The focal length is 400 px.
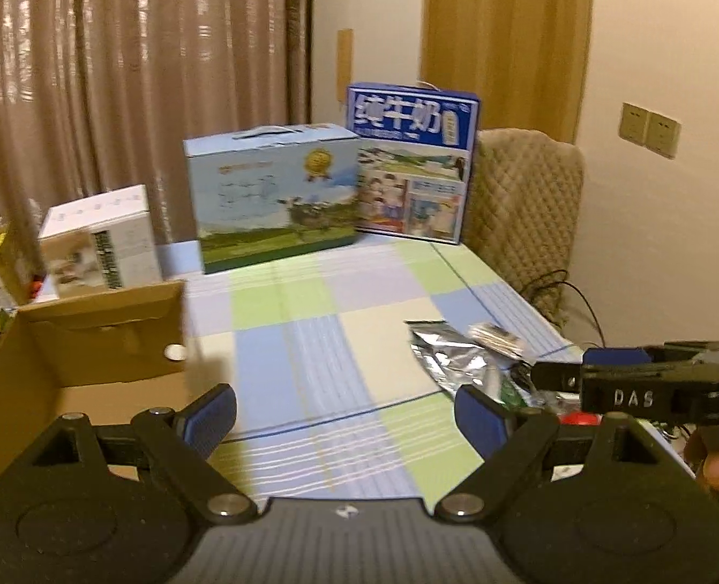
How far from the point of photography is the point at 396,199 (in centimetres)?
71.3

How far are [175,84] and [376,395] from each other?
4.465 feet

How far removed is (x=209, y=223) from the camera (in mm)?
572

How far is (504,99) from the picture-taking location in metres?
0.776

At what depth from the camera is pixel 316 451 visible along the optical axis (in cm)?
37.4

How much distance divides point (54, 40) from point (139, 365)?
52.44 inches

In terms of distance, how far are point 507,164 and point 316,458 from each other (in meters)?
0.732

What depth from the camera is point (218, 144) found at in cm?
54.9

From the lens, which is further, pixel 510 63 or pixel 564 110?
pixel 564 110

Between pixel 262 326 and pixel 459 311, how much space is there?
282 mm

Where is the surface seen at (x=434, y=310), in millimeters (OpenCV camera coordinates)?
(110, 27, 574)

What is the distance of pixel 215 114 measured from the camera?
131.1 cm

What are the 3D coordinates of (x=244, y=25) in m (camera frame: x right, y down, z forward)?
(-0.403, -0.955, 1.151)

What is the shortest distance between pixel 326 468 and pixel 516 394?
0.720 feet

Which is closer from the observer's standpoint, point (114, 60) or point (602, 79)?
point (602, 79)

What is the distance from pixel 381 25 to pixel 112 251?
738 millimetres

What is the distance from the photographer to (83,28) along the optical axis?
0.886 metres

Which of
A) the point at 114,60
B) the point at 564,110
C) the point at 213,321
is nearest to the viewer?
the point at 213,321

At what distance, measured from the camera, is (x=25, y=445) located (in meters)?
0.272

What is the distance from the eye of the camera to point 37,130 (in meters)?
1.027

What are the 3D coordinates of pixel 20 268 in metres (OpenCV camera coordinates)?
(-0.963, -0.066, 0.826)

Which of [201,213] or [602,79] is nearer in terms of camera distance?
[201,213]

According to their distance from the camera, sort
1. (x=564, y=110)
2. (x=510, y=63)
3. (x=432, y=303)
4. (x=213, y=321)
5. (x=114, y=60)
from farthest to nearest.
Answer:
(x=114, y=60), (x=564, y=110), (x=510, y=63), (x=432, y=303), (x=213, y=321)
